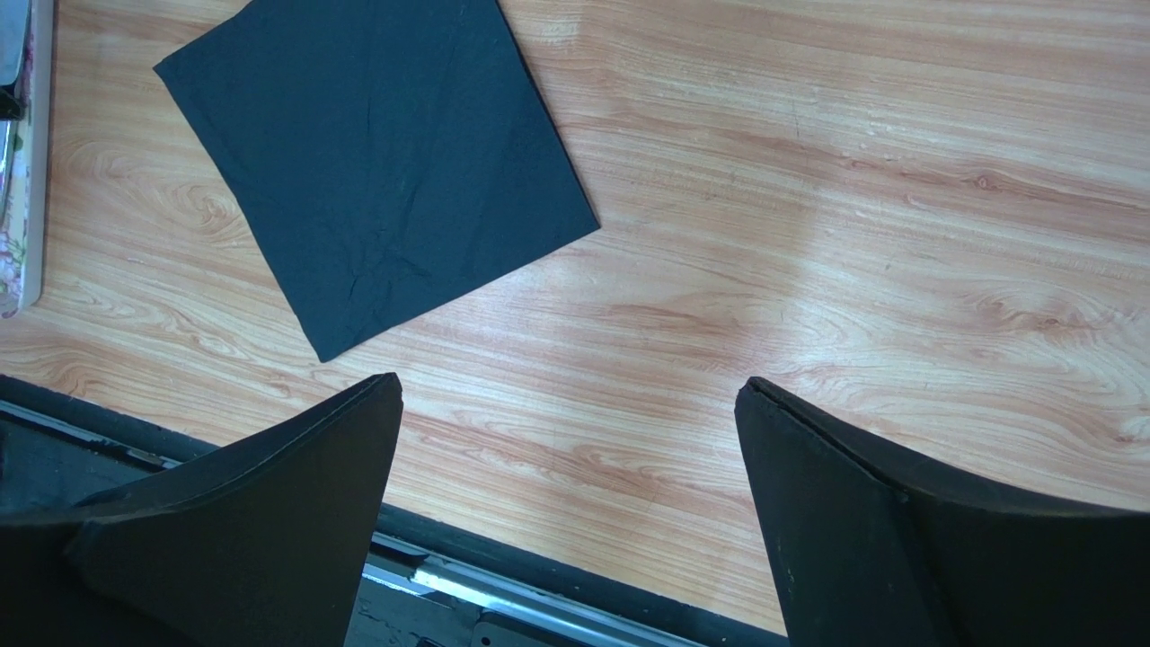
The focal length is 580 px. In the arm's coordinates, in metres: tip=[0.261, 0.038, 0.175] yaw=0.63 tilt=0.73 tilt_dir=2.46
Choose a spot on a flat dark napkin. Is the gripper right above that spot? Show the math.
Flat dark napkin: pixel (372, 162)
Where the gripper would land: (640, 300)
Error right in the image ≈ -0.151 m
Error up in the image ≈ 0.076 m
Image right, in the arm's axes = (cos(yaw), sin(yaw)) = (cos(0.63), sin(0.63)) = (0.808, 0.589)
Image up, in the arm's axes = (-sin(yaw), cos(yaw)) = (-0.589, 0.808)
Move = error right × image right + error up × image up = -0.151 × (0.808, 0.589) + 0.076 × (-0.589, 0.808) = (-0.167, -0.028) m
New position = tip + move = (0.261, 0.038) + (-0.167, -0.028) = (0.094, 0.010) m
Distance to move = √((-0.167)² + (-0.028)²) = 0.169 m
Lined up (within 0.02 m)? 0.169 ≥ 0.02, so no
